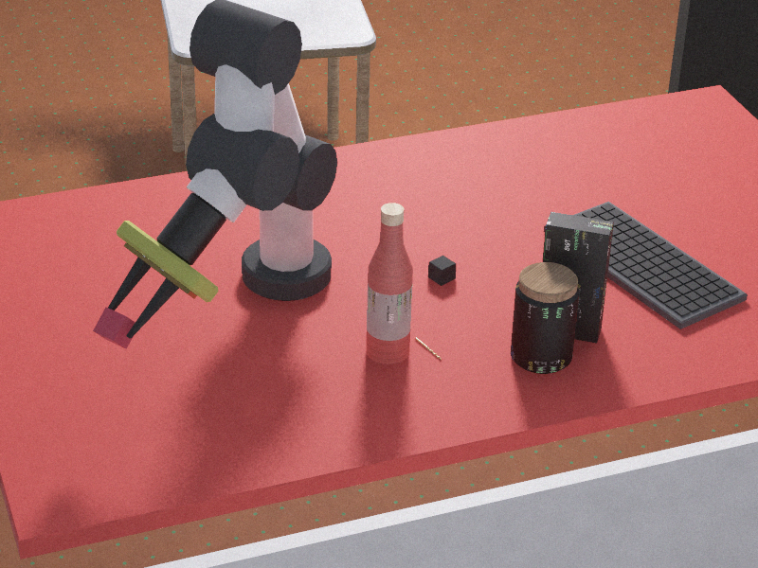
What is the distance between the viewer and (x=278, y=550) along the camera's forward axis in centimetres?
180.9

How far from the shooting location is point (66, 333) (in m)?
2.45

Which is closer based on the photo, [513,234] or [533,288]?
[533,288]

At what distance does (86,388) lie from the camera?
2.35 meters

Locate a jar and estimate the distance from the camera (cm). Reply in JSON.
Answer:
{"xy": [545, 317], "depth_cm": 233.9}

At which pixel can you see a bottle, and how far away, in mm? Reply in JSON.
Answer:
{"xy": [389, 292], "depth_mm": 2341}

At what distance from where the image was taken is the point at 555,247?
2391 mm

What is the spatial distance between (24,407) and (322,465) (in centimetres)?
40.6

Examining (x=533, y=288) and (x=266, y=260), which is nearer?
(x=533, y=288)

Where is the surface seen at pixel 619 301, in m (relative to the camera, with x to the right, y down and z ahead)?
(0.345, 0.025, 2.545)

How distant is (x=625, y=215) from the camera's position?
2.70m

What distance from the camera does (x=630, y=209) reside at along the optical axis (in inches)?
108.25

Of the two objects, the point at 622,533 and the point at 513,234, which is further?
the point at 513,234

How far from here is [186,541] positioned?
317.4 centimetres

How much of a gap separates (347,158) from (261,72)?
2.065ft

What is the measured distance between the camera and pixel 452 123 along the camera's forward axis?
444.2cm

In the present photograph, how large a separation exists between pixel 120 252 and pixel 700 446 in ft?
3.33

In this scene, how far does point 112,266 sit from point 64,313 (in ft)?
0.43

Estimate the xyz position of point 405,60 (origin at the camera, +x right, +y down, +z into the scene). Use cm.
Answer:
(6.9, -59.7, 471.7)
